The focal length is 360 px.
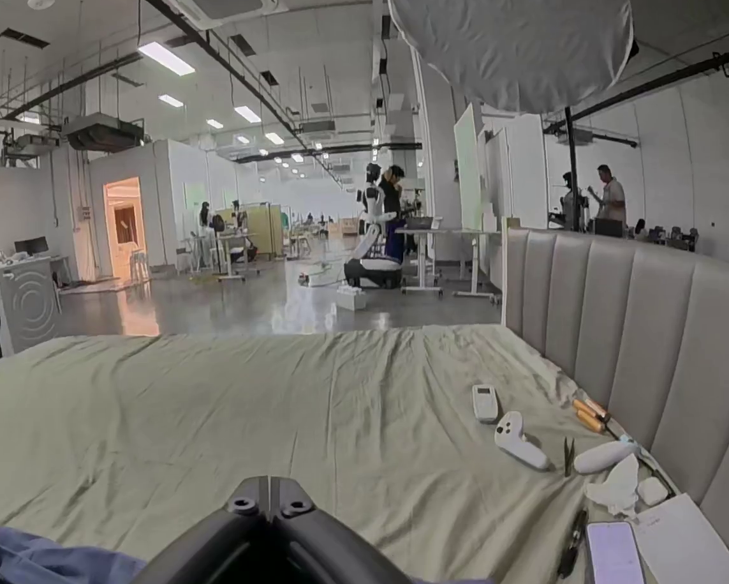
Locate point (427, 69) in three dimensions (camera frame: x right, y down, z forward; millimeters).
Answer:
(1237, -3682, 5411)

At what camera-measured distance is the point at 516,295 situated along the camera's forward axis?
3.802ft

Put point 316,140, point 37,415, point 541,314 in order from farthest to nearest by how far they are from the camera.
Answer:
1. point 316,140
2. point 541,314
3. point 37,415

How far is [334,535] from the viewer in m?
0.072

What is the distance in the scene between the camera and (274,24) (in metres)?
5.287

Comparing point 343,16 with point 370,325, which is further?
point 343,16

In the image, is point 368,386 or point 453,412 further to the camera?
point 368,386

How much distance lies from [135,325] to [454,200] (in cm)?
480.1

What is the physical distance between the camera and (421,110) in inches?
220.70

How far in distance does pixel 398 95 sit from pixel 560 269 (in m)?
6.880

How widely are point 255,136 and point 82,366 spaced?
7086mm

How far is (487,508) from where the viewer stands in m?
0.446

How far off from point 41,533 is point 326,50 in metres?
7.721

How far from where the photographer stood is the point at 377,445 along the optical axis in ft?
1.992

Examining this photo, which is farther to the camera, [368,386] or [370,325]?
[370,325]

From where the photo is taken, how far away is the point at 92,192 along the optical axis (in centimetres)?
590.3

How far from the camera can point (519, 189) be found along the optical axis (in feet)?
10.276

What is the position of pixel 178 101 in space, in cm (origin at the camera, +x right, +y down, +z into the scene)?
(-354.8, -406.9, 617.3)

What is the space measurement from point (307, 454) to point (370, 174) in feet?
13.717

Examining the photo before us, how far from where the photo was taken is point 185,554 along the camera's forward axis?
5.6 centimetres

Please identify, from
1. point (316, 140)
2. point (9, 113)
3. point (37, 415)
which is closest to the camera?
point (37, 415)

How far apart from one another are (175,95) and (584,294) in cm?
781.5

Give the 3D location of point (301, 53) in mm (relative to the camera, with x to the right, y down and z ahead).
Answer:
(-927, -4689, 6114)
